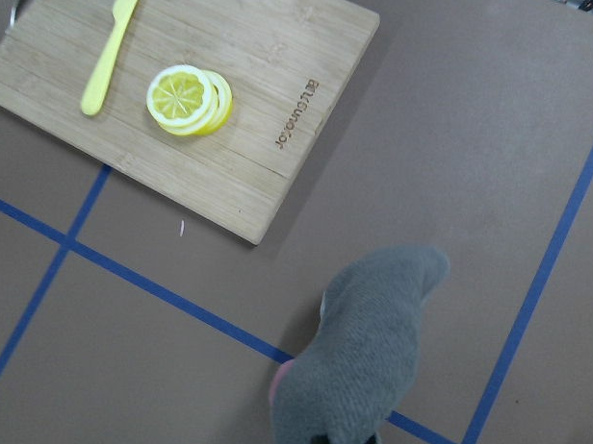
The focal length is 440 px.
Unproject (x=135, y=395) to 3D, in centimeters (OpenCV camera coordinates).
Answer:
(-14.1, 15.2, 39.1)

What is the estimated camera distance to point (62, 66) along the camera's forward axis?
17.18 inches

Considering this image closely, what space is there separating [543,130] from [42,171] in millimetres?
470

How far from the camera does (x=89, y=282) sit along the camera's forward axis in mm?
413

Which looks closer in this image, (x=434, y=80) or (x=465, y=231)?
(x=465, y=231)

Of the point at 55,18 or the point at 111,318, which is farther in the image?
the point at 55,18

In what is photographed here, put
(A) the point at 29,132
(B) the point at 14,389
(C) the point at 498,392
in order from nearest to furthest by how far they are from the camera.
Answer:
(C) the point at 498,392
(B) the point at 14,389
(A) the point at 29,132

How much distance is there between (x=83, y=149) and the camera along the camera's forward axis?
0.420m

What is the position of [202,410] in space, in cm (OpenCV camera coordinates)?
(-8.0, 16.2, 38.2)

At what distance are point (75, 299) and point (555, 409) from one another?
0.421 m

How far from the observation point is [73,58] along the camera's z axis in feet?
1.432

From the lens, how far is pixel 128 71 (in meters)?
0.428

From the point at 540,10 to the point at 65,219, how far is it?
48.8cm

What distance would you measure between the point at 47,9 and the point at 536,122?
48.6 centimetres

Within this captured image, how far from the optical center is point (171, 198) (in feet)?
1.332

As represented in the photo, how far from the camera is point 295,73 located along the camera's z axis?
0.410 m

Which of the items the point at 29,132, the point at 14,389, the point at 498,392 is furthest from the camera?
the point at 29,132

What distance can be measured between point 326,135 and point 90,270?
253mm

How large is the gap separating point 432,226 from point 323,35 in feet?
0.666

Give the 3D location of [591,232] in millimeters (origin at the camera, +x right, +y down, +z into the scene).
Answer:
(249, 9, 373)

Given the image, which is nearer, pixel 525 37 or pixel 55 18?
pixel 525 37

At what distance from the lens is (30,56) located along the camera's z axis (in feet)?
1.451

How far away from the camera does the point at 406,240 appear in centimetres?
38.8
